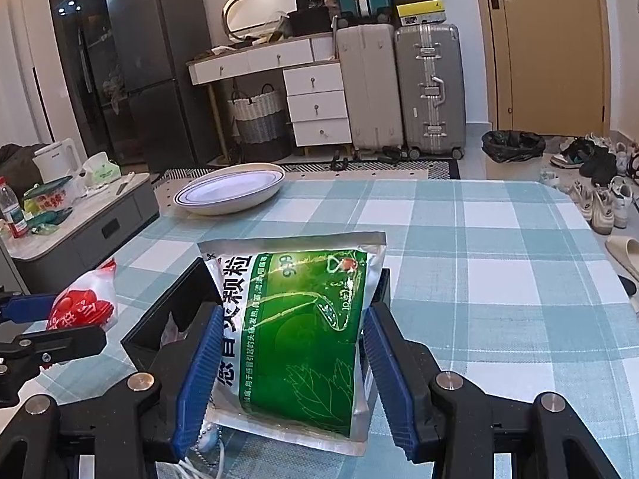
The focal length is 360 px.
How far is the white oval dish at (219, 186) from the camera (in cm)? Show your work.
Real span: about 18.9 cm
Edge pixels: (176, 205), (284, 175)
Span in pixels = sqrt((284 - 176)^2 + (205 - 175)^2) = 112 px
Depth = focal length * real span / span in pixels = 360 * 18.9 / 112 = 60.7 cm
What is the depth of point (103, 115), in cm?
270.1
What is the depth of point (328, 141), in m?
2.103
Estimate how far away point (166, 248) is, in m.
0.524
